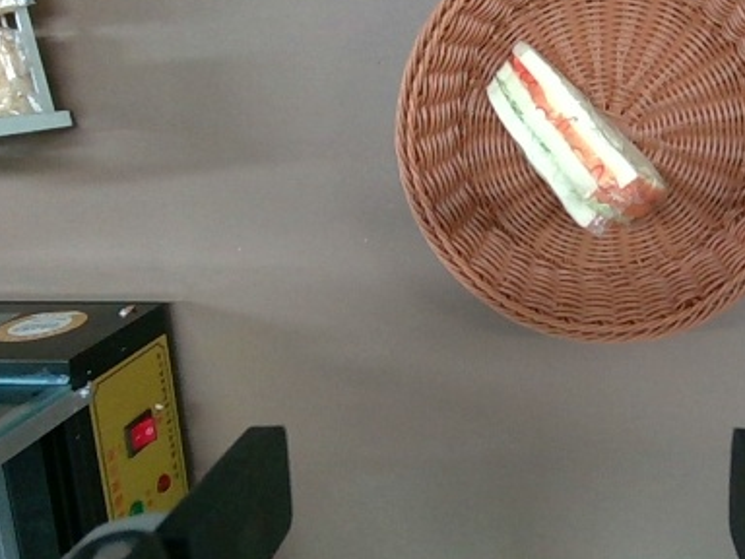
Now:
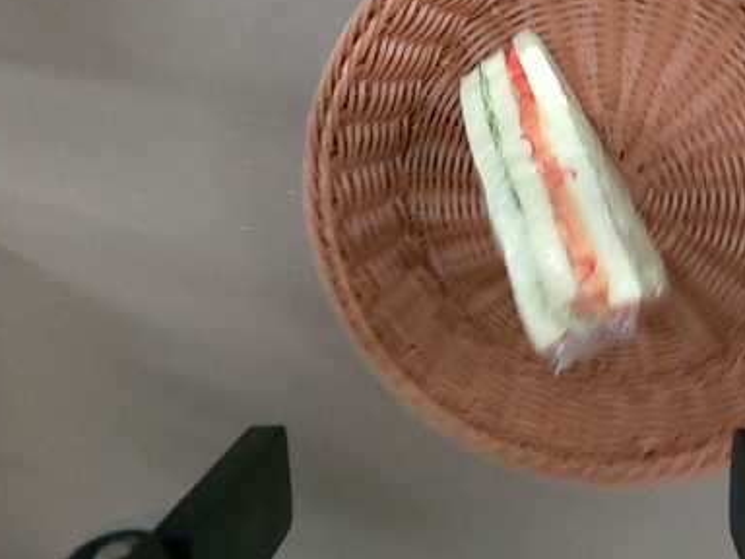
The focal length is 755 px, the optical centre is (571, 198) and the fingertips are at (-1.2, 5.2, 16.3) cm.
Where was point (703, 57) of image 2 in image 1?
[641, 25]
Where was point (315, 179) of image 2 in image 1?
[410, 180]
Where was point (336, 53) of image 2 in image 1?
[402, 92]
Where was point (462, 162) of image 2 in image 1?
[502, 145]
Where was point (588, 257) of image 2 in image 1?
[598, 163]
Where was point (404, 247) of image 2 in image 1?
[479, 216]
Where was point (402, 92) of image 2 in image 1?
[449, 109]
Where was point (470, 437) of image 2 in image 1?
[562, 328]
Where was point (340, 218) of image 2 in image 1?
[433, 203]
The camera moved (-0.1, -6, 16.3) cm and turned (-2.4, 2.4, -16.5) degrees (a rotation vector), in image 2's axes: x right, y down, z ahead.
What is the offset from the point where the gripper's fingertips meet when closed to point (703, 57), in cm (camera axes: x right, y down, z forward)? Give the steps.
Match in image 1: (641, 25)
Lens distortion: small
With the camera's turn undone = (641, 25) rotated by (2.4, -2.4, 16.5) degrees = (661, 15)
Shift in x = 661 - 703 = -42 px
Pixels from centre = 661 - 571 = 90 px
Depth = (focal length * move right - pixels from centre * move ahead) / shift = (755 * (-0.1) - 90 * 16.3) / (-42) = (-75.5 - 1467) / (-42) = -1542.5 / (-42) = 36.7 cm
Right of the camera = (x - centre x) * depth / focal length = (703 - 571) * 36.7 / 755 = 6.4 cm
Down from the camera = (y - centre y) * depth / focal length = (57 - 198) * 36.7 / 755 = -6.9 cm
From the fingertips = (right, down, depth) - fingertips = (6.4, -6.9, 36.7) - (-1.2, 5.2, 16.3) = (7.6, -12.1, 20.4) cm
Between the fingers? no
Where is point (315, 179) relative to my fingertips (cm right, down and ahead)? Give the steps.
Match in image 1: (410, 180)
Lens distortion: small
With the camera's turn undone = (410, 180) rotated by (2.4, -2.4, 16.5) degrees = (393, 98)
Shift in y = 98 - 179 = -81 px
Pixels from centre = 98 - 198 = -100 px
Depth = (focal length * move down - pixels from centre * move ahead) / shift = (755 * (-6) - (-100) * 16.3) / (-81) = (-4530 - (-1630)) / (-81) = -2900 / (-81) = 35.8 cm
Right of the camera = (x - centre x) * depth / focal length = (315 - 571) * 35.8 / 755 = -12.1 cm
Down from the camera = (y - centre y) * depth / focal length = (179 - 198) * 35.8 / 755 = -0.9 cm
From the fingertips = (right, down, depth) - fingertips = (-12.1, -0.9, 35.8) - (-1.2, 5.2, 16.3) = (-10.9, -6.1, 19.5) cm
Between the fingers? no
